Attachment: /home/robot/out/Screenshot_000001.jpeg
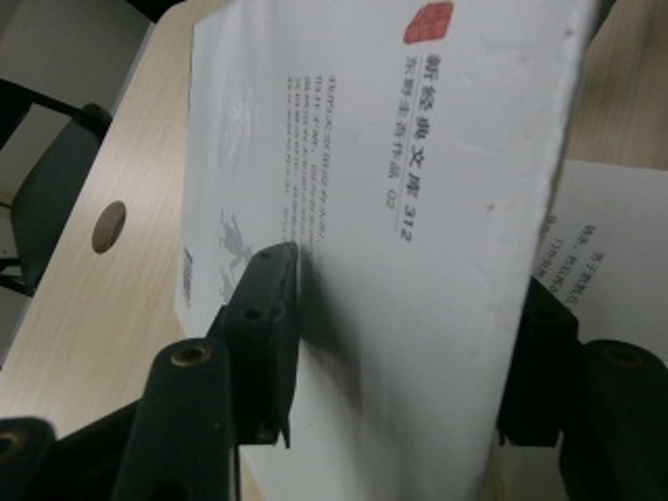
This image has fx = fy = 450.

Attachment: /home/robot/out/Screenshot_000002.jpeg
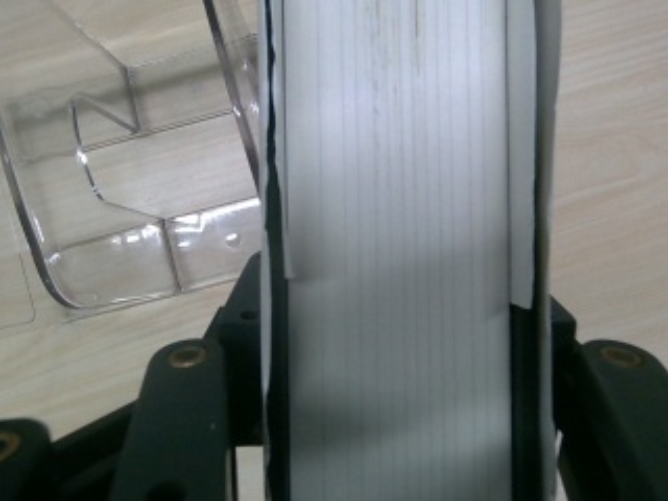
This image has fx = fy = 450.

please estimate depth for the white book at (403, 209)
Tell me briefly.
Around 7.2 centimeters.
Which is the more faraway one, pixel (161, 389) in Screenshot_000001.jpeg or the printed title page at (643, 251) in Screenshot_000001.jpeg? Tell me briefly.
Farther: the printed title page at (643, 251) in Screenshot_000001.jpeg
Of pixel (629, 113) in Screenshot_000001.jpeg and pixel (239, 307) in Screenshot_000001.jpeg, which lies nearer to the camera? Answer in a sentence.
I'd say pixel (239, 307) in Screenshot_000001.jpeg.
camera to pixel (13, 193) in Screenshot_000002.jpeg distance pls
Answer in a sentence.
Its depth is about 16.4 centimeters.
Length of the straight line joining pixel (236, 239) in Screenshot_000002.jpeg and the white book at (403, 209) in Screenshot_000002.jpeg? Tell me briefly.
Just about 22.1 centimeters.
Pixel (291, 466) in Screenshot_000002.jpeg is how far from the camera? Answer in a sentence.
It's 7.3 centimeters away.
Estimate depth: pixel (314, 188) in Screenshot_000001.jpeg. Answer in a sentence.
The camera is 9.9 centimeters from pixel (314, 188) in Screenshot_000001.jpeg.
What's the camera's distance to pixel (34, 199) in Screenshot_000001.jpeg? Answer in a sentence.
It's 119.9 centimeters away.
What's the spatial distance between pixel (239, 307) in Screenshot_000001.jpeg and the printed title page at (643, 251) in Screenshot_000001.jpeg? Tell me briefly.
Around 11.0 centimeters, point to point.
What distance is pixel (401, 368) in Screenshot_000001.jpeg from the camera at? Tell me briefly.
Maybe 7.5 centimeters.
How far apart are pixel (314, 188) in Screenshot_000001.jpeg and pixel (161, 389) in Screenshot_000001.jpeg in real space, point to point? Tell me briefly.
Just about 5.4 centimeters.
